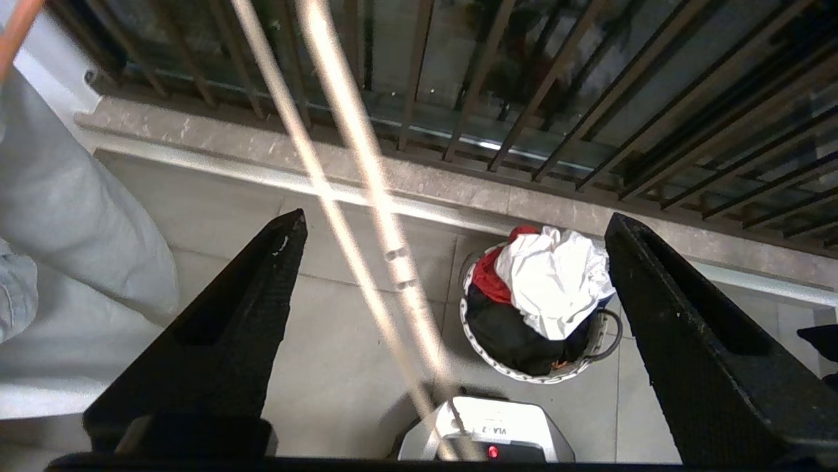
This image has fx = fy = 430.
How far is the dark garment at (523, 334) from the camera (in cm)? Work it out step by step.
True size ≈ 31.0 cm
Edge pixels: (466, 319), (583, 350)
Size in the image = sqrt((583 - 466)^2 + (350 - 319)^2) = 121 px
Depth = focal length * true size / size in the image = 430 * 31.0 / 121 = 110.2 cm
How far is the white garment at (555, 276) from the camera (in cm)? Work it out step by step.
True size ≈ 25.2 cm
Edge pixels: (518, 236), (590, 313)
Size in the image = sqrt((590 - 518)^2 + (313 - 236)^2) = 105 px
Depth = focal length * true size / size in the image = 430 * 25.2 / 105 = 103.2 cm
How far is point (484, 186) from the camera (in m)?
1.21
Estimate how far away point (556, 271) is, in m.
0.97
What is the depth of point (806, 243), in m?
1.23
